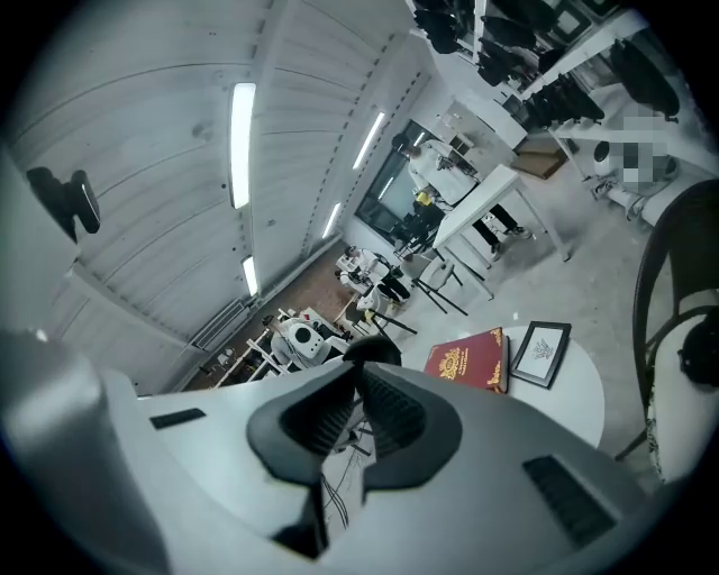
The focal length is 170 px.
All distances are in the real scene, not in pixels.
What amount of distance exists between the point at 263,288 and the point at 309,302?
133.0 cm

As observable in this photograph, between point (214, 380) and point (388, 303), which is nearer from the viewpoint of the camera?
point (388, 303)

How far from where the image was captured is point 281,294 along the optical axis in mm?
4477

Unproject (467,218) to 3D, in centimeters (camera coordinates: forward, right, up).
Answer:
(105.8, 78.9, 45.7)

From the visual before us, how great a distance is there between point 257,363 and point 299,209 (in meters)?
3.424

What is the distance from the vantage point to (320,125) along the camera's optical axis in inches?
76.57

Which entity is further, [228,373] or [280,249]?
[280,249]

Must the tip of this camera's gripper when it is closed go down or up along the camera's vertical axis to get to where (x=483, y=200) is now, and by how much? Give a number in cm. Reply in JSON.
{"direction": "up", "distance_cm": 62.8}

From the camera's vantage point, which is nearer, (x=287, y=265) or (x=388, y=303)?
(x=388, y=303)

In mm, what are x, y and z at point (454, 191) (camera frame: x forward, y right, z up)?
(1449, 961, 905)

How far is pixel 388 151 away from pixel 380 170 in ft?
1.825

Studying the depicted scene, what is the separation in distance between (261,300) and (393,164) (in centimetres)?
503.1

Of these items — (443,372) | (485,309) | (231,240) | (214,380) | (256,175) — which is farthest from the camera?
(214,380)

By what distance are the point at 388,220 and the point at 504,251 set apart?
352.4 centimetres

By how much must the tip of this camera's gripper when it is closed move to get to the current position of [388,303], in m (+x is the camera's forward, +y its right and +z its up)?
(2.114, 0.404, -0.239)

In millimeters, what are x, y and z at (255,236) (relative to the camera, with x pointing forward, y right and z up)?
(2670, -1803, 799)

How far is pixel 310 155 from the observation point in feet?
7.691

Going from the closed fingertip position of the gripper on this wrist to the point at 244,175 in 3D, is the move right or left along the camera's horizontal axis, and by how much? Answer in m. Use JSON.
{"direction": "left", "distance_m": 1.075}

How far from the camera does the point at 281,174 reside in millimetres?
2160

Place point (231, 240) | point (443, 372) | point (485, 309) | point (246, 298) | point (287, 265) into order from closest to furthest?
point (443, 372) < point (485, 309) < point (231, 240) < point (246, 298) < point (287, 265)

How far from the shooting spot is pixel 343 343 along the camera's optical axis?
8.237ft

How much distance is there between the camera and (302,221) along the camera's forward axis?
379.5 centimetres

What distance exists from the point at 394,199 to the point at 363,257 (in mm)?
2346

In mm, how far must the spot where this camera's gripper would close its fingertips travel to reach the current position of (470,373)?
445

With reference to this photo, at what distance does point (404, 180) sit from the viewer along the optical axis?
4118 millimetres

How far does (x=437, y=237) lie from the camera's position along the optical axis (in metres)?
1.430

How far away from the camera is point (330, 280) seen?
5.135 metres
